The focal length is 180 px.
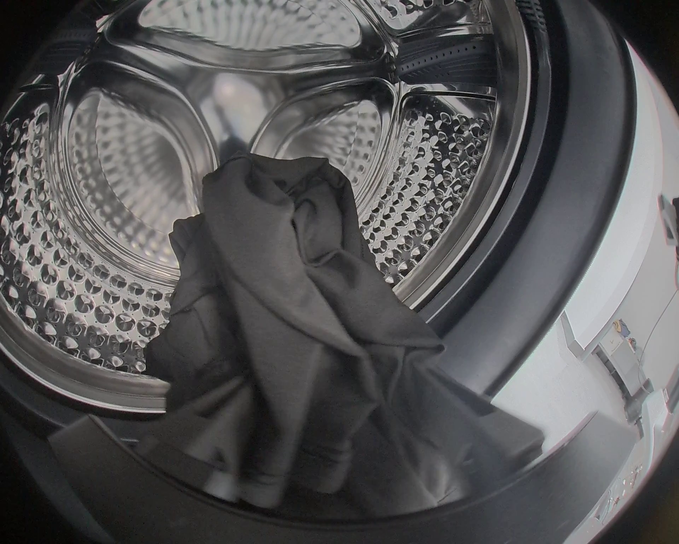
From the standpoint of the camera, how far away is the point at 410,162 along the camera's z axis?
0.26m

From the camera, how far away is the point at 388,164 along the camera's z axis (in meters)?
0.29

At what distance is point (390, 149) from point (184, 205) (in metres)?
0.33

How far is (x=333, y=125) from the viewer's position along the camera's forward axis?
0.713 feet

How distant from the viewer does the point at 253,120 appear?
0.489ft

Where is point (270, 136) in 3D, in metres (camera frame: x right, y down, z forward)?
(-0.076, -0.152, 0.170)

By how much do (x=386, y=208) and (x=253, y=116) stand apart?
0.24 meters

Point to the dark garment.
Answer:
[283, 318]

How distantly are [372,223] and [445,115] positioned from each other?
211 millimetres

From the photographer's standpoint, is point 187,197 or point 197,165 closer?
point 197,165

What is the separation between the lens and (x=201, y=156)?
0.14m

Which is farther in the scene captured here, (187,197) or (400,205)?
(400,205)

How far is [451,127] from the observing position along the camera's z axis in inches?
7.45

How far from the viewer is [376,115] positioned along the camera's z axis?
0.787ft

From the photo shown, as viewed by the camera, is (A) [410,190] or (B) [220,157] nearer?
(B) [220,157]

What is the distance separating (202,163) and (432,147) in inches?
11.88

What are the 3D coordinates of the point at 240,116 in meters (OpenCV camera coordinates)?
(-0.101, -0.160, 0.140)

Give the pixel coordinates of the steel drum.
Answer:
[128, 177]

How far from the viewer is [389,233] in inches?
11.76

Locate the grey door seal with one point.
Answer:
(537,248)
